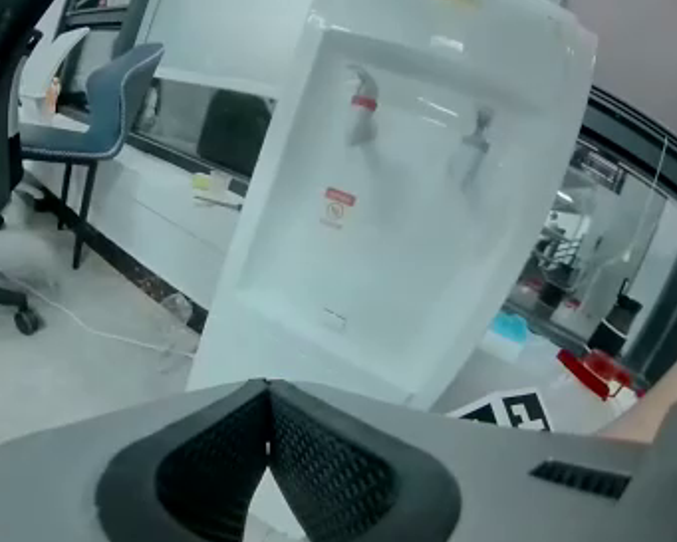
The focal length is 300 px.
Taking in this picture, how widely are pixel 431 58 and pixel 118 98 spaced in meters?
0.847

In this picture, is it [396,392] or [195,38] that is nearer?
[396,392]

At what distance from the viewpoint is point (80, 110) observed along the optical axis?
1.264 meters

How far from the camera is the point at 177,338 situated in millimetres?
750

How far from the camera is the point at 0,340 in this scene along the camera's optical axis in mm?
429

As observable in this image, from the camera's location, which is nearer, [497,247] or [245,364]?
[497,247]

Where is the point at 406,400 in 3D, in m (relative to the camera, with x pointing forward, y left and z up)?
(0.339, -0.079, -0.146)

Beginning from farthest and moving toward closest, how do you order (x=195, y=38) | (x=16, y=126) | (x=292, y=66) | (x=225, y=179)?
(x=195, y=38) > (x=225, y=179) > (x=16, y=126) > (x=292, y=66)

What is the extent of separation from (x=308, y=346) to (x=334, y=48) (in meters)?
0.330

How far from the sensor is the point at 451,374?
32.5cm

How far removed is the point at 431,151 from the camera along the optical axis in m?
0.295

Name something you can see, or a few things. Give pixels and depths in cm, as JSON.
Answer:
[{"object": "dispenser", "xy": [406, 189], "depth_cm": 31.4}]

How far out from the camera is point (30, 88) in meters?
0.593

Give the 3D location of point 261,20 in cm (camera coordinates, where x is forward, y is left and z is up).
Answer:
(90.2, 25.4, 97.3)

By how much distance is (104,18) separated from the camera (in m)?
0.990

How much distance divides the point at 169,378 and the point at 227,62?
3.858 feet

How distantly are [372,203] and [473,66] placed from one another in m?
0.168

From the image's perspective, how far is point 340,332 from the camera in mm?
369
